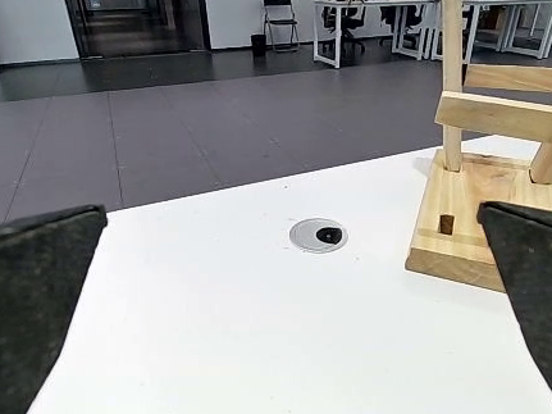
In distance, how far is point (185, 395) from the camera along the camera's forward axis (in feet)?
0.823

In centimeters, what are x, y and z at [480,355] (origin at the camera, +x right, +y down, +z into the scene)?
(14.1, 10.3, 25.4)

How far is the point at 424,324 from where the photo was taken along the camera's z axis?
0.924 ft

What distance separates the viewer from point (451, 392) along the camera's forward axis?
0.232 meters

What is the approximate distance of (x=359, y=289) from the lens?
32.2 centimetres

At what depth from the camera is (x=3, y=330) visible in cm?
6.9

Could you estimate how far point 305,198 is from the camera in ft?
1.535

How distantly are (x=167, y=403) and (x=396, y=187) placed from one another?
1.161 feet

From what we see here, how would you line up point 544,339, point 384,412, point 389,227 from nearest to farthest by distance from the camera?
point 544,339 < point 384,412 < point 389,227

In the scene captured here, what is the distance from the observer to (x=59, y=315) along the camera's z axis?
0.085 metres

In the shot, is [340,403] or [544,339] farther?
[340,403]

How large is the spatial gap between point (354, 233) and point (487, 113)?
0.174m

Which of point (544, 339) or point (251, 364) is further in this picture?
point (251, 364)

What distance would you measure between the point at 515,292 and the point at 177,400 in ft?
0.741

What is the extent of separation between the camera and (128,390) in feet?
0.844

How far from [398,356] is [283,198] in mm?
251

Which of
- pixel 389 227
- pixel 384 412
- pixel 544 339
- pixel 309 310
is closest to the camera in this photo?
pixel 544 339

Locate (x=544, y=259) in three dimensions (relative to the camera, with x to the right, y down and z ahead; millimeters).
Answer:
(51, 10, 68)

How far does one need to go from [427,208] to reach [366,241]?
7.2cm

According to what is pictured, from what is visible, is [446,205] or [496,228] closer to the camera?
[496,228]

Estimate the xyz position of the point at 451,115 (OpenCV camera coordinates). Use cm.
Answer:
(13.8, -7.2, 29.1)

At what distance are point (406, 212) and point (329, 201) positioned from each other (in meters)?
0.091

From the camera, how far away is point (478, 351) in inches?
10.09
